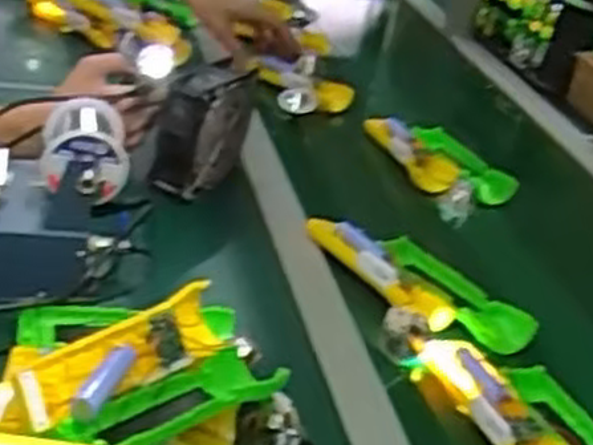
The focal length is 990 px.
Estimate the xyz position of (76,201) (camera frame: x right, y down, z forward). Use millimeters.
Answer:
(-173, -16, 765)

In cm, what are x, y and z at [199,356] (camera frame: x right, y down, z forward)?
(-6.9, 9.3, 69.7)

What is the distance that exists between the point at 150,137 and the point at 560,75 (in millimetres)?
789

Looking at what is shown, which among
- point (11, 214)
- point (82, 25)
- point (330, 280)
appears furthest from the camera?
point (82, 25)

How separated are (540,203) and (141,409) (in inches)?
34.11

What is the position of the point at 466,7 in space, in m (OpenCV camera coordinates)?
(0.323, -0.415, 1.941)

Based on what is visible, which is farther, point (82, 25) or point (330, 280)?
point (82, 25)

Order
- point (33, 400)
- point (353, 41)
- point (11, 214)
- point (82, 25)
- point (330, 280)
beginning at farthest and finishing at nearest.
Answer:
point (353, 41)
point (82, 25)
point (330, 280)
point (11, 214)
point (33, 400)

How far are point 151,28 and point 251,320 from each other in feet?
1.983

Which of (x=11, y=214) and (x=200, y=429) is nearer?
(x=200, y=429)

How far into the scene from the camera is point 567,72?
153.0cm

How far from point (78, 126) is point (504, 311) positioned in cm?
40.0

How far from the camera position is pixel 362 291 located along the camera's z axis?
913 millimetres

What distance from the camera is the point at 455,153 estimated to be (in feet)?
3.905

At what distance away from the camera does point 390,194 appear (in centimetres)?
128.4

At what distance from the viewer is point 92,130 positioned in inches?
30.16

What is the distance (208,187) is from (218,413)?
38.1 cm

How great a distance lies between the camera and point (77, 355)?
641mm

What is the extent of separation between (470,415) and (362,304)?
6.13 inches

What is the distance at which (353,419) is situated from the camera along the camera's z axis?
0.837 m

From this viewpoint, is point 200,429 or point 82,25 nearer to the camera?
point 200,429

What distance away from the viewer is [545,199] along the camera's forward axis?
139.0 centimetres

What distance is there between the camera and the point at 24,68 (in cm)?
127.2
